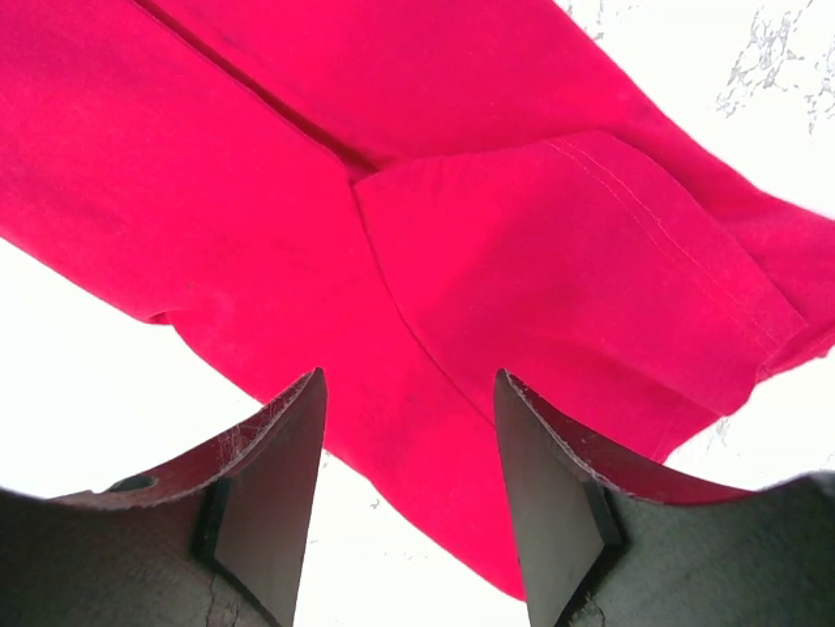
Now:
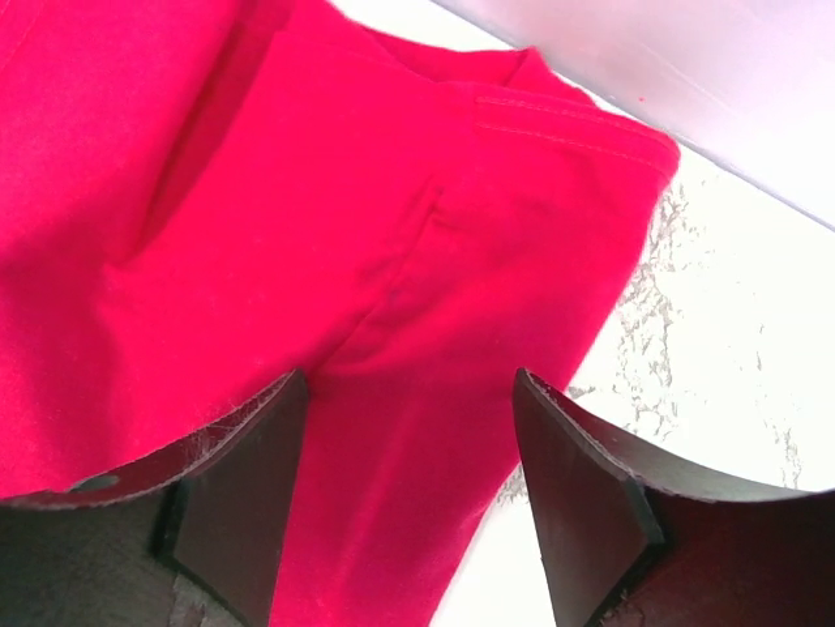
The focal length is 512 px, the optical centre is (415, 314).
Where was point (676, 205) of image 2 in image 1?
out of view
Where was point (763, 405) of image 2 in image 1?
out of view
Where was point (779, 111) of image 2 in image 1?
out of view
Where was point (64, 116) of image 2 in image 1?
out of view
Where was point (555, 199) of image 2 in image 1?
out of view
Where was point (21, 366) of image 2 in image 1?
out of view
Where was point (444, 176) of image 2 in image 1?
out of view
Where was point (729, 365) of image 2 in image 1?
out of view
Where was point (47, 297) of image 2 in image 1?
out of view
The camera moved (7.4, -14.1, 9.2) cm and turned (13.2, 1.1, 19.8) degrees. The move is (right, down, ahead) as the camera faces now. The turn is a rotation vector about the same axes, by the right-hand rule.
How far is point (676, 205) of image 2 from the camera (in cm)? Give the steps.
Match in image 1: out of view, so can't triangulate
Depth ≈ 18.1 cm
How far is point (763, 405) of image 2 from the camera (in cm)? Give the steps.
Match in image 1: out of view, so can't triangulate
Depth ≈ 18.3 cm
